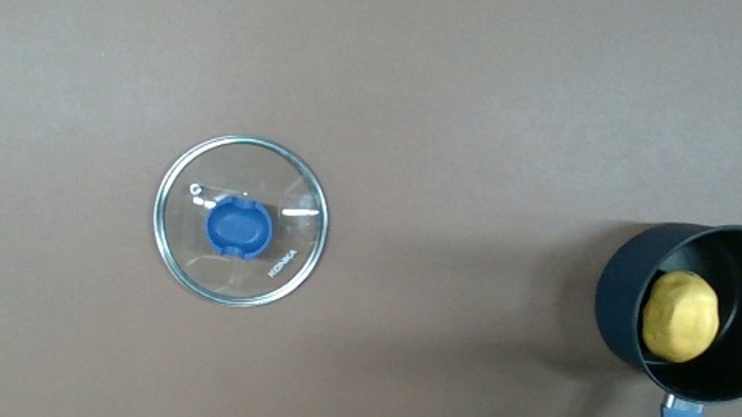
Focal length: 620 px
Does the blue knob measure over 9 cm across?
No.
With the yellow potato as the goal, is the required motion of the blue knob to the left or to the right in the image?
Right.
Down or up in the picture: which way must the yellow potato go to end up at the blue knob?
Up.
